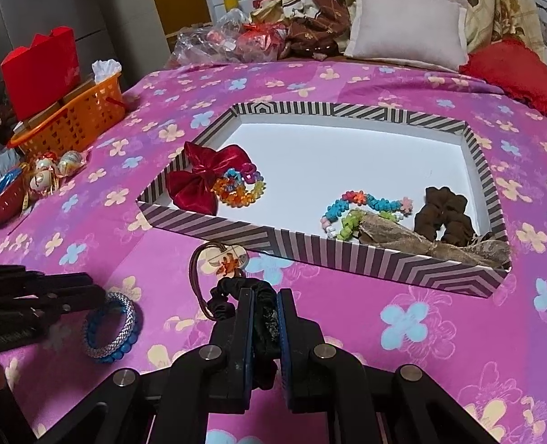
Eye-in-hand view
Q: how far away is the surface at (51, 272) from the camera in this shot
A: 25.4 cm
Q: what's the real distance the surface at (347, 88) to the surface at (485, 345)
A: 43.1 cm
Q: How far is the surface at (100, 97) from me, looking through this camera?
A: 50.7 cm
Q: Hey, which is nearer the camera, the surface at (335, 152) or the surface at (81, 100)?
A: the surface at (335, 152)
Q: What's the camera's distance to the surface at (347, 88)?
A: 43.2 cm
